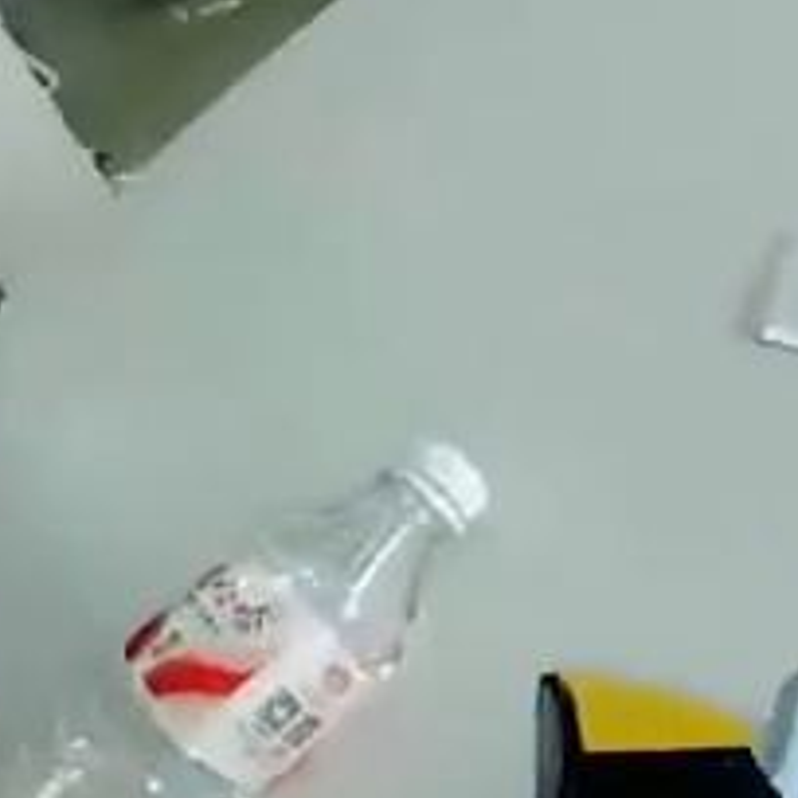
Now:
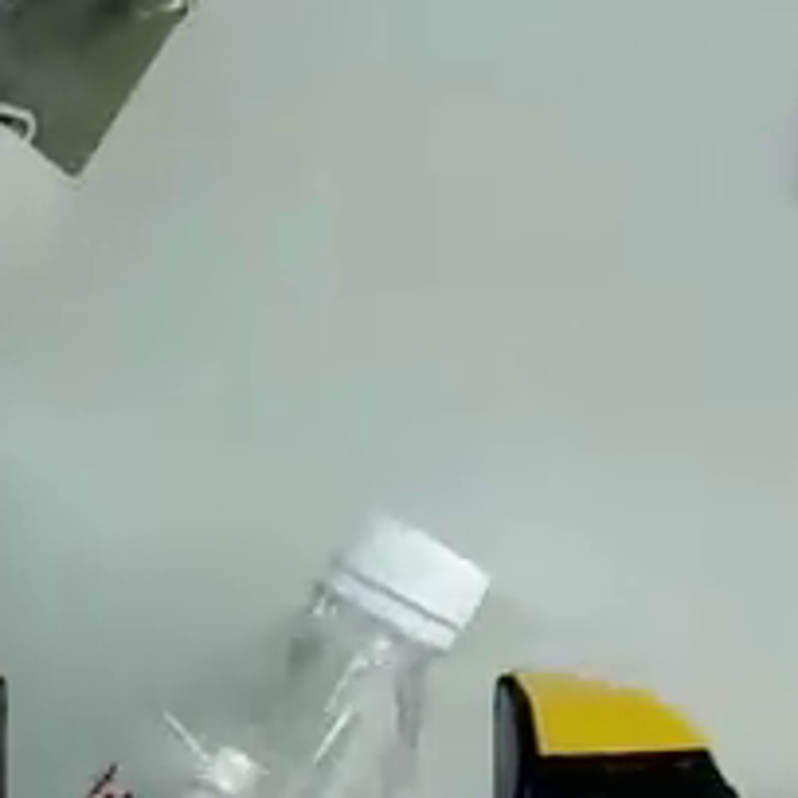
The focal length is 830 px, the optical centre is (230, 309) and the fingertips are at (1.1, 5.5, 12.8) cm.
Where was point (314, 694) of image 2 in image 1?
[376, 534]
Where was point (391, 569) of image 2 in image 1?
[434, 468]
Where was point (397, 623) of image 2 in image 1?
[433, 503]
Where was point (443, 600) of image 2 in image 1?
[462, 496]
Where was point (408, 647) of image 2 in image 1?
[437, 521]
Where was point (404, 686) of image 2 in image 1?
[425, 550]
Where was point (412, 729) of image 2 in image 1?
[411, 588]
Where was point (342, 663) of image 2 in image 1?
[397, 518]
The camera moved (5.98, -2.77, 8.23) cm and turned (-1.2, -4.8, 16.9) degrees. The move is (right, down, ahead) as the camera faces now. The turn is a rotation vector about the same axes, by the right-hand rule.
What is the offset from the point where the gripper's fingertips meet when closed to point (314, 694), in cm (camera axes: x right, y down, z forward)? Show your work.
Match in image 1: (376, 534)
Lens distortion: too large to triangulate
Depth by eye ≈ 13.8 cm
Right of the camera ≈ 1.5 cm
Down from the camera ≈ 7.0 cm
From the fingertips = (right, down, depth) − fingertips = (1.5, 7.0, 13.8) − (1.1, 5.5, 12.8) = (0.4, 1.5, 1.0) cm
Would the fingertips close on that exact spot? maybe
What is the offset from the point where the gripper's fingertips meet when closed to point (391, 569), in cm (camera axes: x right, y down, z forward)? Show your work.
Match in image 1: (434, 468)
Lens distortion: small
With the camera's turn undone = (434, 468) rotated by (1.2, 4.8, -16.9) degrees = (544, 376)
Disparity in y = 376 − 569 = -193 px
Pixels from centre = 376 − 309 = 67 px
Depth = (focal length × move down − pixels from centre × move ahead) ÷ disparity = (830 × (-2.77) − 67 × 8.23) ÷ (-193) = (-2299.1 − 551.41) ÷ (-193) = -2850.51 ÷ (-193) = 14.8 cm
Right of the camera ≈ 3.0 cm
Down from the camera ≈ 4.9 cm
From the fingertips = (right, down, depth) − fingertips = (3.0, 4.9, 14.8) − (1.1, 5.5, 12.8) = (1.9, -0.6, 2.0) cm
Would the fingertips close on that exact spot? no
